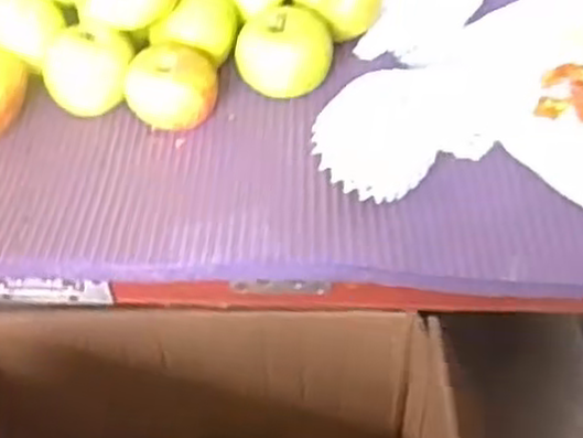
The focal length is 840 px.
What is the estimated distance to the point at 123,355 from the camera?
0.729 meters

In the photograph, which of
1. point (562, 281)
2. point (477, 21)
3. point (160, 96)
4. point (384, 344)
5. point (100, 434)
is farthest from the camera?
point (100, 434)

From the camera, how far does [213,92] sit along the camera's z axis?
1.798ft

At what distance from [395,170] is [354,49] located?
13.5 cm

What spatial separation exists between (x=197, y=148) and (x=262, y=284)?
0.103 m

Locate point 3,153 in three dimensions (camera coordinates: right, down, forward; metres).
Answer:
(-0.200, -0.045, 0.560)

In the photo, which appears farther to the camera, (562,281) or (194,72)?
(194,72)

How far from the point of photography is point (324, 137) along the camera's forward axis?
1.659 ft

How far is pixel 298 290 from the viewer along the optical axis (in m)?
0.521

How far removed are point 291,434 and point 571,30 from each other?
44.9 centimetres

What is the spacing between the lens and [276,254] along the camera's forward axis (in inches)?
19.02

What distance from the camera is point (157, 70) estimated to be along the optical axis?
0.530 meters

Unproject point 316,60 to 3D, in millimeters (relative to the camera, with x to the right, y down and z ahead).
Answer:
(16, -106, 558)

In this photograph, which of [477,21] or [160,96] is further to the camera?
[477,21]

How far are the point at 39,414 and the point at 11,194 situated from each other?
1.108 feet

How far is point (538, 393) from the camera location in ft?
2.948

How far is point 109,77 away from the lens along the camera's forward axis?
0.561 metres

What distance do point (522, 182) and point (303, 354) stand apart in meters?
0.268

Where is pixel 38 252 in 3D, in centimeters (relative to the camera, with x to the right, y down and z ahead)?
(-15.1, 2.0, 48.7)

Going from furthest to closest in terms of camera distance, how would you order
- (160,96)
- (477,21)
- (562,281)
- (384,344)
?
(384,344), (477,21), (160,96), (562,281)

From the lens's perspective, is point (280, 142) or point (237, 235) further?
point (280, 142)

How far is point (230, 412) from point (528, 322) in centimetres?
31.9

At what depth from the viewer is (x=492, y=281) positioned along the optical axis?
1.591 feet
